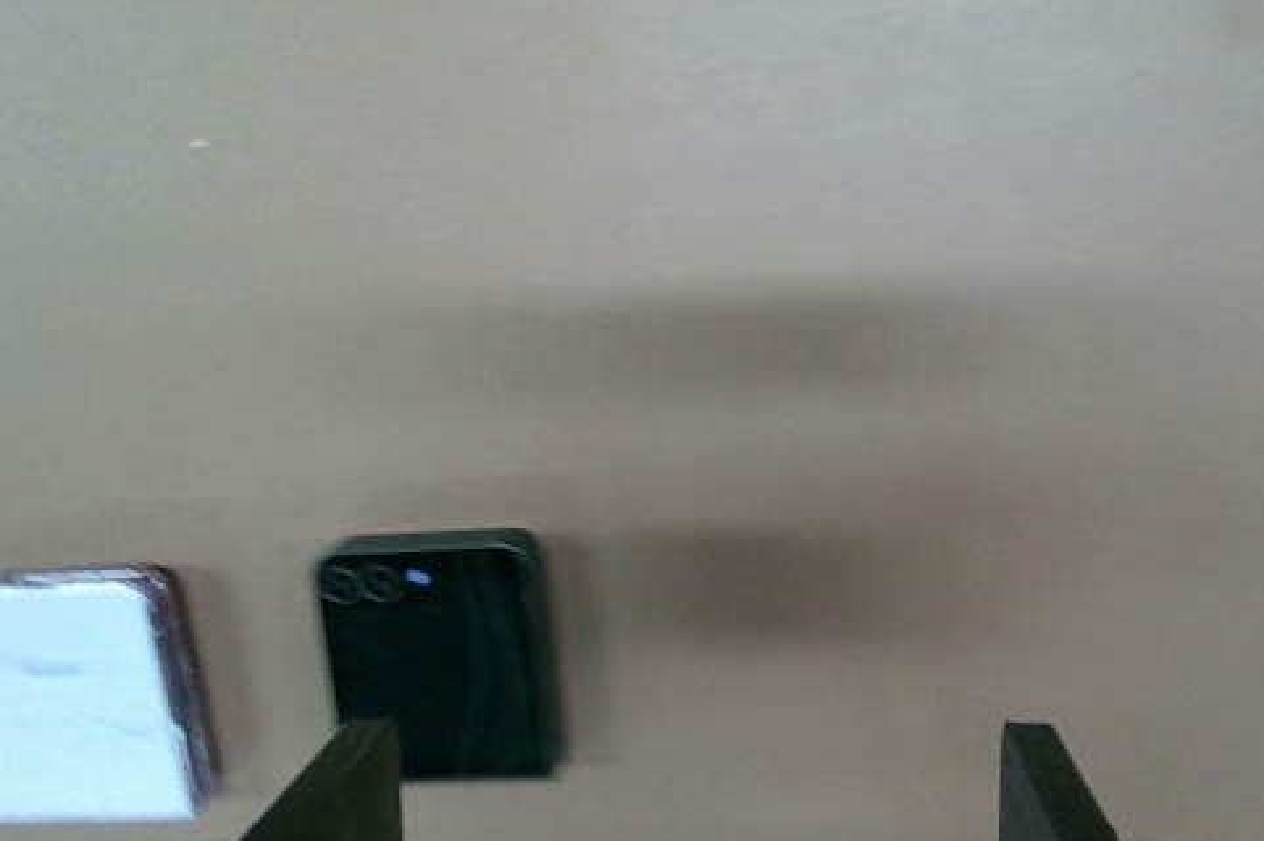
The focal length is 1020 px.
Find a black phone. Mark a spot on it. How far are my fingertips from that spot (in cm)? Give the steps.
Where the fingertips would meet: pixel (701, 746), depth ~ 16.4 cm
Black phone: pixel (434, 650), depth ~ 32.7 cm
Ahead = object depth - fingertip depth = 32.7 - 16.4 = 16.3 cm
Right of the fingertips ~ -9.6 cm
Down from the fingertips ~ 3.1 cm
Straight-line distance = sqrt(ahead**2 + right**2 + down**2) = sqrt(16.3**2 + (-9.6)**2 + 3.1**2) = 19.2 cm
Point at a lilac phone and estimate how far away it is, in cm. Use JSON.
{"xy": [77, 700], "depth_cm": 33.3}
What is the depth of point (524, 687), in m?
0.328
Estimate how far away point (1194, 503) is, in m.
0.316
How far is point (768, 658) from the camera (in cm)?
33.4
